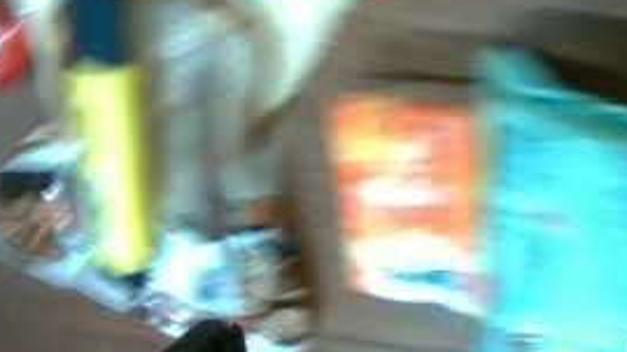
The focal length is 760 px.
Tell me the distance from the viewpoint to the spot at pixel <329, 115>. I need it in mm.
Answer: Approximately 282 millimeters
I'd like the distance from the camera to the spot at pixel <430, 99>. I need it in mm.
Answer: Approximately 236 millimeters
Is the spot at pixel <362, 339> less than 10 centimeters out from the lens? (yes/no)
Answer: No
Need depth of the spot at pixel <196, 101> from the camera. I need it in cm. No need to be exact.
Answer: Approximately 26 centimeters
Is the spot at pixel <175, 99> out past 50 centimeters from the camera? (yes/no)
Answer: No
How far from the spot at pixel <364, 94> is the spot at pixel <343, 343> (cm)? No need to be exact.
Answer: Approximately 12 centimeters
